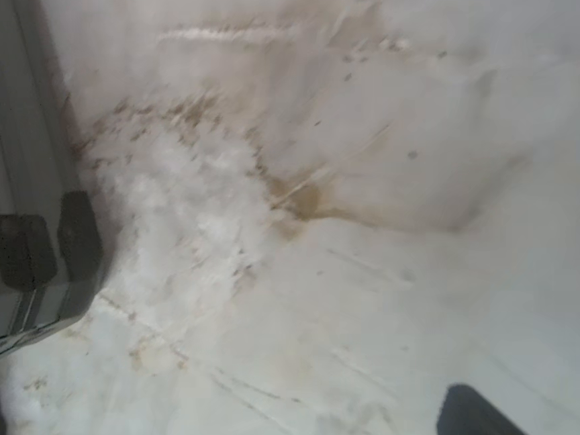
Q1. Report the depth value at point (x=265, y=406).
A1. Roughly 181 millimetres.

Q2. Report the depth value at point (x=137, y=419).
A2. Roughly 198 millimetres.

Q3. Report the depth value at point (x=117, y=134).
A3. Roughly 203 millimetres.

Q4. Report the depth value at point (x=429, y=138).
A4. Roughly 163 millimetres.

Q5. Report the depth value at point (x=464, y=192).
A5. Roughly 160 millimetres.

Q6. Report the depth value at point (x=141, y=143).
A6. Roughly 199 millimetres.

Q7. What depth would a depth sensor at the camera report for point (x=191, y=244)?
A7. The camera is 191 millimetres from point (x=191, y=244).

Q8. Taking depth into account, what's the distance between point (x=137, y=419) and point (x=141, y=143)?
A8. About 112 millimetres, straight-line.

